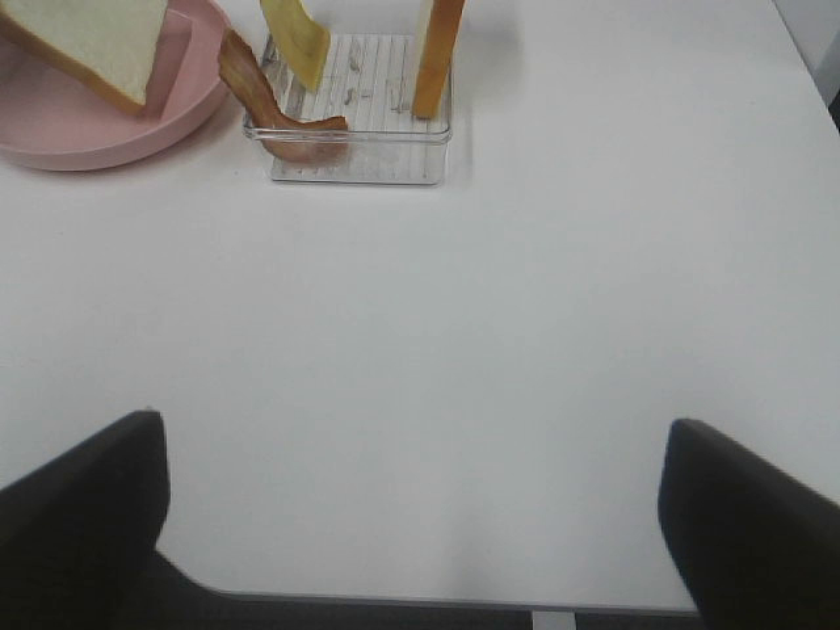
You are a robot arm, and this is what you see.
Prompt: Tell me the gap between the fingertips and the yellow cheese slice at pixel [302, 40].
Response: Approximately 44.7 cm.

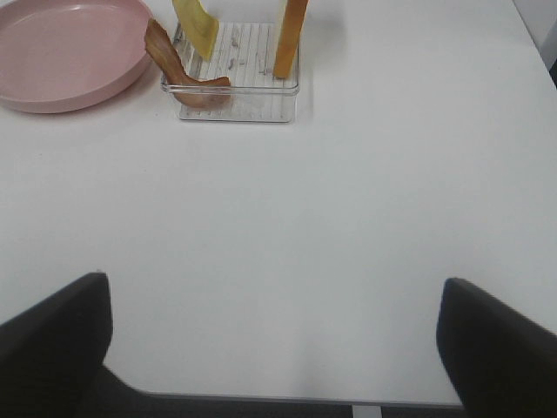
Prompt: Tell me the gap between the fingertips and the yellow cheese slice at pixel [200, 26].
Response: Approximately 44.7 cm.

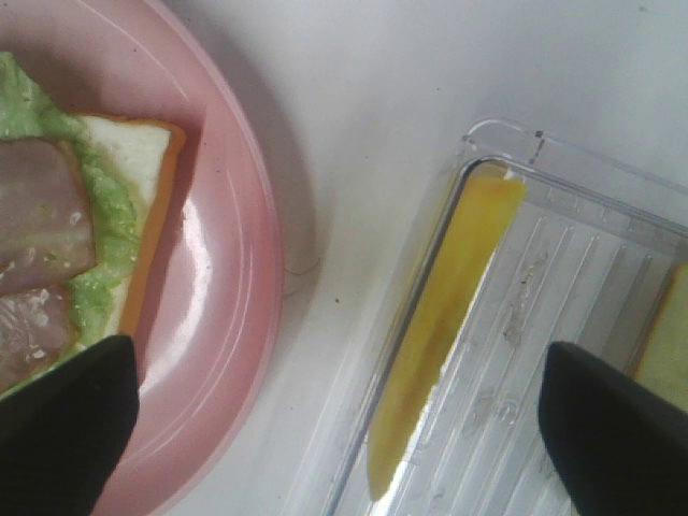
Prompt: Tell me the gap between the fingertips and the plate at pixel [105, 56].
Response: Approximately 13.2 cm.

